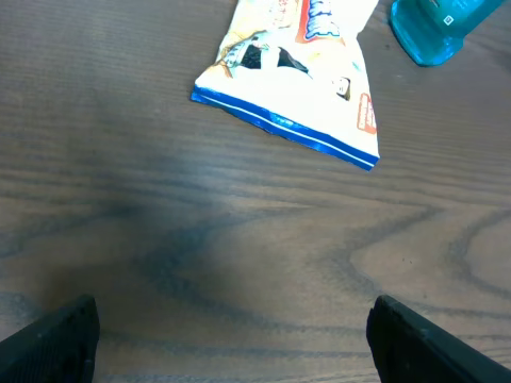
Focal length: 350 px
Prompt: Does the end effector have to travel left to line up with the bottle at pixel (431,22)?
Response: No.

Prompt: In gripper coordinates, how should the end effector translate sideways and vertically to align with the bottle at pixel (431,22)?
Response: Right 7.0 inches / up 2.9 inches.

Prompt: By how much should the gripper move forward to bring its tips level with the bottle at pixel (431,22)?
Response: 10.6 inches.

